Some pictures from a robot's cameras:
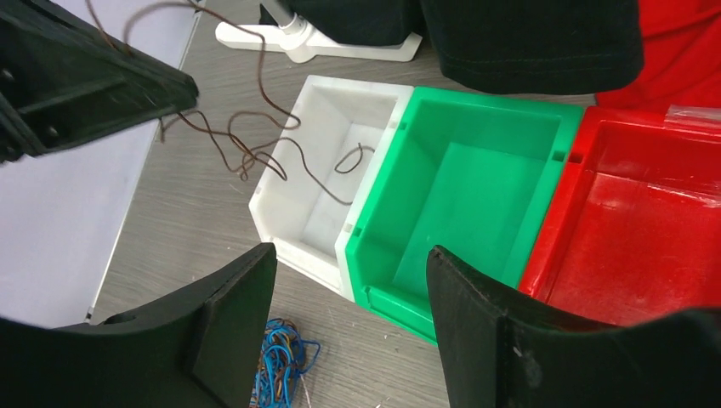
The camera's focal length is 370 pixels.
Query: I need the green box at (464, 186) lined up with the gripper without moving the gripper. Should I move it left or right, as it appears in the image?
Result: left
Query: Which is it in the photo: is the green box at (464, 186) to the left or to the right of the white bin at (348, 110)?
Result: right
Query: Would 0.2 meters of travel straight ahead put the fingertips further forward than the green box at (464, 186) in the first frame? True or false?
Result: true
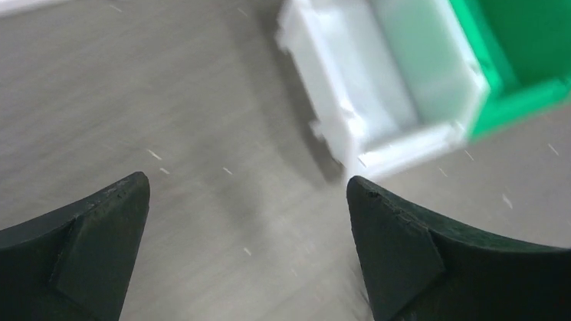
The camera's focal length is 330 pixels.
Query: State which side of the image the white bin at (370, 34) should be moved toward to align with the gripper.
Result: left
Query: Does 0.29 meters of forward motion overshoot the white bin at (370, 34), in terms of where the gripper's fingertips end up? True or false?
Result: true
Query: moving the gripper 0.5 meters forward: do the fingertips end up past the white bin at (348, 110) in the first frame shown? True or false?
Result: true
